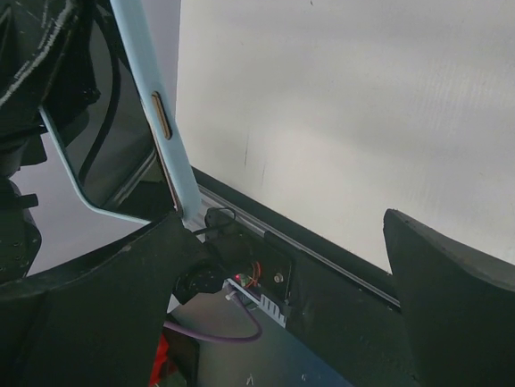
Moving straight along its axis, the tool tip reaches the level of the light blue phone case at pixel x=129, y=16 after 0.036 meters.
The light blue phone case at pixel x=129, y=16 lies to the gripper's left.
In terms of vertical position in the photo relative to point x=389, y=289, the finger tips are further up.
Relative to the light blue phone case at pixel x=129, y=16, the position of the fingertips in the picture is lower.
